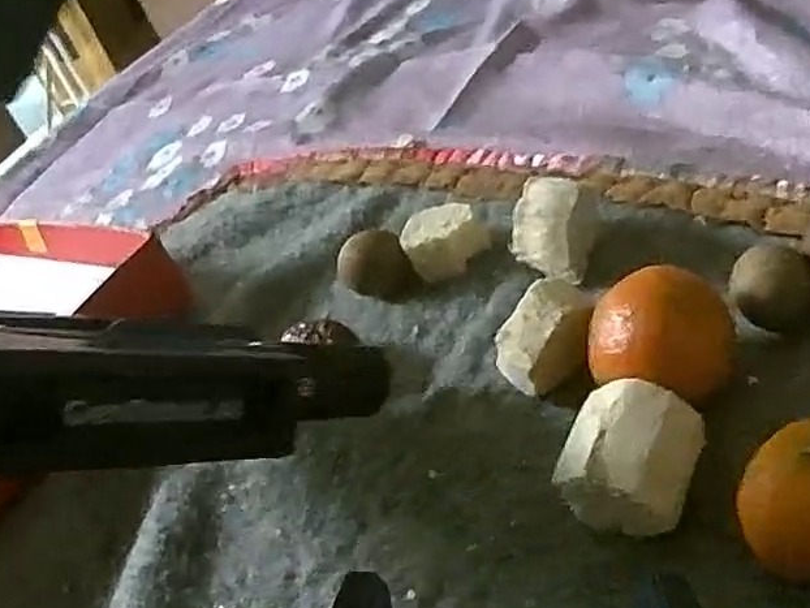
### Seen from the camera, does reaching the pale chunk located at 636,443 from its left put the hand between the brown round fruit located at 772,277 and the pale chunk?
no

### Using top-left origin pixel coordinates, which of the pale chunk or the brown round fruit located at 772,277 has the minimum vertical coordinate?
the brown round fruit

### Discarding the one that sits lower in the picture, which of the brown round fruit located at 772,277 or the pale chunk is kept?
the brown round fruit

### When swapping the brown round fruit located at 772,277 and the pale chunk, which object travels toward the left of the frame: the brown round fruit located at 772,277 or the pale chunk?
the brown round fruit

